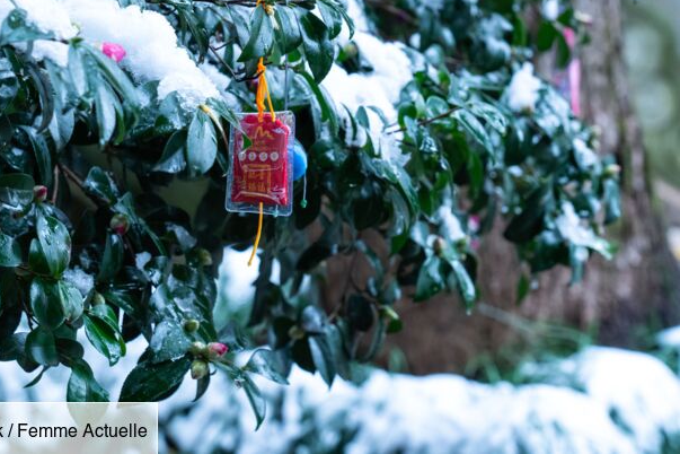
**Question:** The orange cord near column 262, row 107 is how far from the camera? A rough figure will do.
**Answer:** 1.14 m

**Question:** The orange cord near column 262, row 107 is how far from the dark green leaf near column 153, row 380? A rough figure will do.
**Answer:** 0.24 m

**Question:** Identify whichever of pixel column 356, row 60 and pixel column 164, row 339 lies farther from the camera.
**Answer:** pixel column 356, row 60

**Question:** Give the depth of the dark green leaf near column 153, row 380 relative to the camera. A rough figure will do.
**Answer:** 1.13 m

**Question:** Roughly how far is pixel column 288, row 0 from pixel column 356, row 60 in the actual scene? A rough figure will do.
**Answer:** 0.27 m

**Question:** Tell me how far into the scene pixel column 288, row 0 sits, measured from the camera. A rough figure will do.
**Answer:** 1.15 m

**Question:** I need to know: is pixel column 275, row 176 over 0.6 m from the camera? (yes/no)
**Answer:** yes

